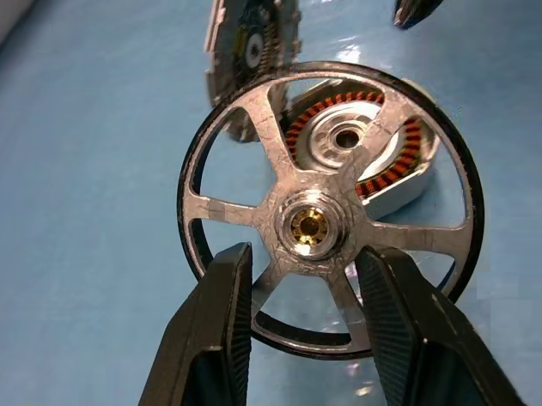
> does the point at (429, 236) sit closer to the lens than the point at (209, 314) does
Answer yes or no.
No
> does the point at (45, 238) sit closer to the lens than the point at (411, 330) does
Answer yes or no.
No
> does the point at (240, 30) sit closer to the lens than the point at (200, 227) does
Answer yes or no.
No
